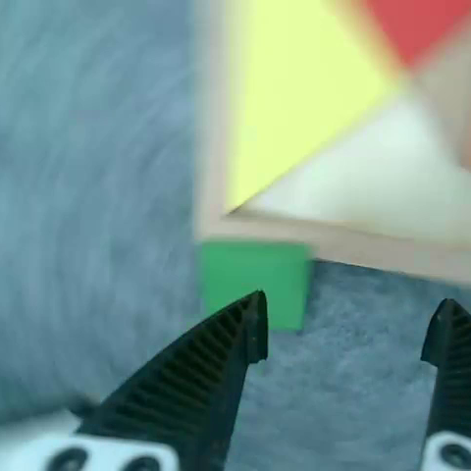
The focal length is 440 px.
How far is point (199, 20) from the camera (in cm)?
13.5
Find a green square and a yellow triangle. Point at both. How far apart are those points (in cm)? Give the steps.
Green square: pixel (254, 280), depth ≈ 15.4 cm
Yellow triangle: pixel (288, 88), depth ≈ 14.3 cm
Difference across the image ≈ 6.4 cm
Depth difference = 15.4 - 14.3 = 1.1 cm
Total distance = √(difference across the image² + depth difference²) = √(6.4² + 1.1²) = 6.5 cm
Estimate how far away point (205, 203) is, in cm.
15.4
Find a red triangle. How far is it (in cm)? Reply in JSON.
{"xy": [426, 25], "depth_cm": 13.8}
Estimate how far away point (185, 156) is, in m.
0.148
